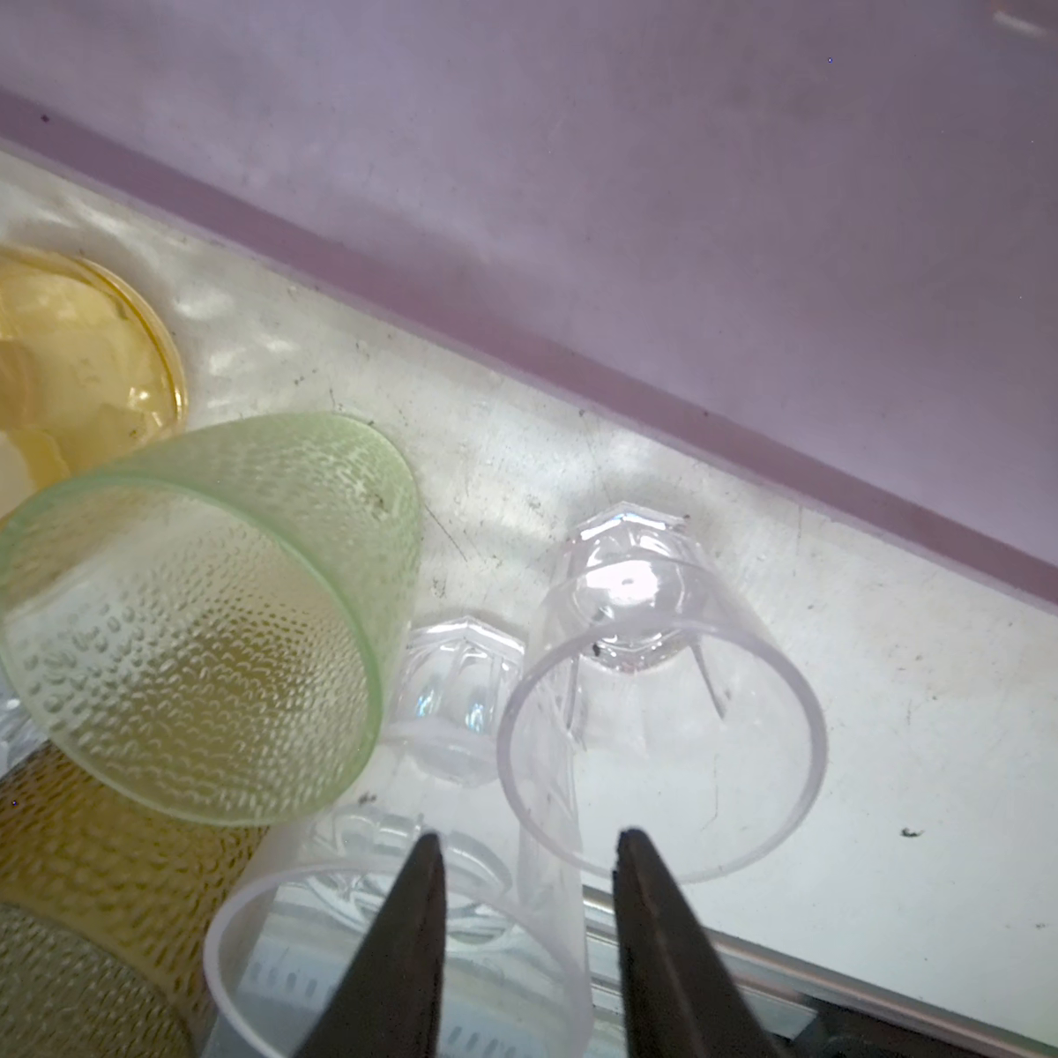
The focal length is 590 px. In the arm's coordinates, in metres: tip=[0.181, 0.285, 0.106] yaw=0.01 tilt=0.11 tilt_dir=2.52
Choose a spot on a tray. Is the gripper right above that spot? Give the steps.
Tray: at (823, 233)
Where the gripper would land: (560, 576)
Gap right in the image: about 0.060 m
Gap up in the image: about 0.089 m
Image right, in the arm's axes = (cos(yaw), sin(yaw)) = (cos(0.01), sin(0.01)) = (1.000, 0.010)
Image up, in the arm's axes = (-sin(yaw), cos(yaw)) = (-0.010, 1.000)
Move = gap right * image right + gap up * image up = 0.060 * (1.000, 0.010) + 0.089 * (-0.010, 1.000) = (0.059, 0.090) m
New position = tip + move = (0.181, 0.285) + (0.059, 0.090) = (0.240, 0.375) m
Distance to move = sqrt(0.059^2 + 0.090^2) = 0.108 m
Lined up (within 0.02 m)? 0.108 >= 0.02, so no
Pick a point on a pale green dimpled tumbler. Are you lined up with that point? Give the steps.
Pale green dimpled tumbler: at (194, 597)
Where the gripper would land: (560, 576)
Gap right in the image: about -0.092 m
Gap up in the image: about 0.009 m (as if seen from straight overhead; perspective puts the point's pixel below the landing spot)
Image right, in the arm's axes = (cos(yaw), sin(yaw)) = (cos(0.01), sin(0.01)) = (1.000, 0.010)
Image up, in the arm's axes = (-sin(yaw), cos(yaw)) = (-0.010, 1.000)
Move = gap right * image right + gap up * image up = -0.092 * (1.000, 0.010) + 0.009 * (-0.010, 1.000) = (-0.092, 0.008) m
New position = tip + move = (0.181, 0.285) + (-0.092, 0.008) = (0.089, 0.293) m
Distance to move = sqrt((-0.092)^2 + 0.008^2) = 0.092 m
Lined up (within 0.02 m)? 0.092 >= 0.02, so no
